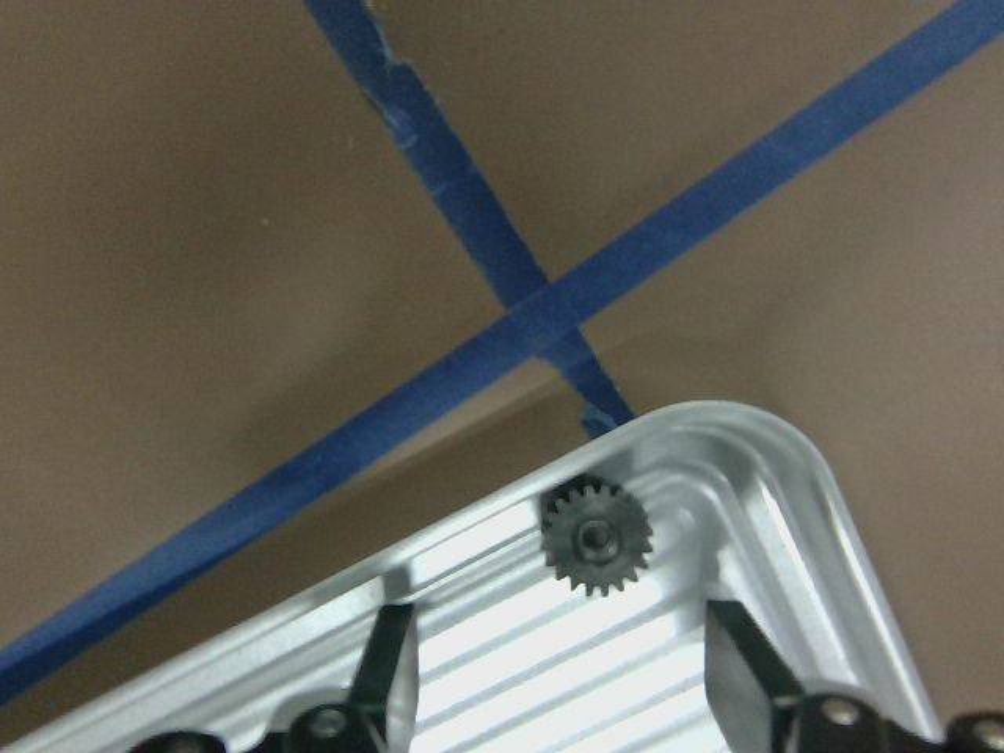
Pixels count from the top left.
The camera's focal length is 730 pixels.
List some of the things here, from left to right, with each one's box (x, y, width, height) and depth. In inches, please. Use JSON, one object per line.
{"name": "blue tape", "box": [0, 0, 1004, 703], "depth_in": 5.6}
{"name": "silver metal tray", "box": [8, 402, 932, 351], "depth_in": 6.0}
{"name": "blue tape", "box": [306, 0, 328, 436], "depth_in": 5.2}
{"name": "dark gray gear", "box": [543, 483, 110, 113], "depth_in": 5.5}

